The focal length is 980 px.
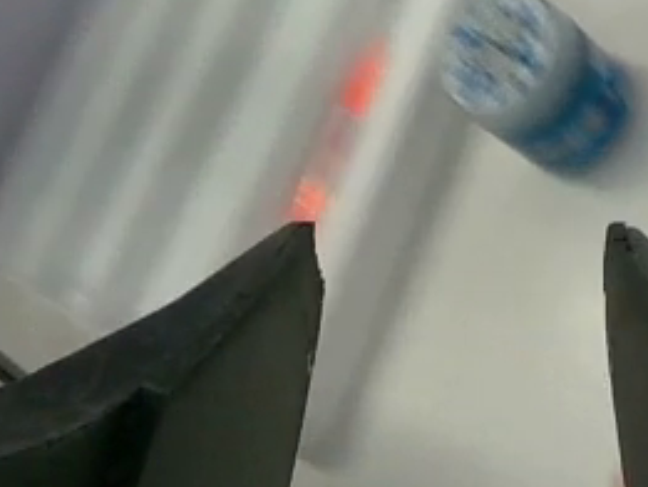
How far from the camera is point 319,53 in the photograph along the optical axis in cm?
54.6

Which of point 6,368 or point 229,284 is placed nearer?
point 229,284

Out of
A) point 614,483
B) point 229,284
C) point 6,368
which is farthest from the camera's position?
point 6,368

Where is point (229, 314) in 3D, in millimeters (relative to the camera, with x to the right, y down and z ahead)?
(-10, 7, 109)

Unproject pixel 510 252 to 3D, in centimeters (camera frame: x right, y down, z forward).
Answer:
(8.8, 0.4, 45.7)

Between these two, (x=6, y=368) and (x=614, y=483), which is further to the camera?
(x=6, y=368)

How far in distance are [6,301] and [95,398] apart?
2.257 feet

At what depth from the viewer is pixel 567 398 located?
0.414m

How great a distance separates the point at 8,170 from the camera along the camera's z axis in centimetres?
82.0

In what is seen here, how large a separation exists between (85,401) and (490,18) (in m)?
0.359

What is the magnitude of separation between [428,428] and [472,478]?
0.113ft

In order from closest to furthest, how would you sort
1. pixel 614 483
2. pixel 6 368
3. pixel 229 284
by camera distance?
pixel 229 284 → pixel 614 483 → pixel 6 368

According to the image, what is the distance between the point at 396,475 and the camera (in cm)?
46.4

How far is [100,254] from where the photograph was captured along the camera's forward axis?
679mm

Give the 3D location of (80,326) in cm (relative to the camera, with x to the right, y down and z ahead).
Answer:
(-15.2, 5.1, 66.9)

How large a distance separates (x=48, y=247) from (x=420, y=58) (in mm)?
318

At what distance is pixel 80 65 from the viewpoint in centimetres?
74.8

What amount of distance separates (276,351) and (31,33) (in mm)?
732

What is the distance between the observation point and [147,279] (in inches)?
24.91

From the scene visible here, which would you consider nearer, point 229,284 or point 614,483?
point 229,284

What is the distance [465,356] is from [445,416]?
2.8 cm

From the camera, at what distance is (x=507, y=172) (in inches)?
18.56

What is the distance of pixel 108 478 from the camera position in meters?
0.078
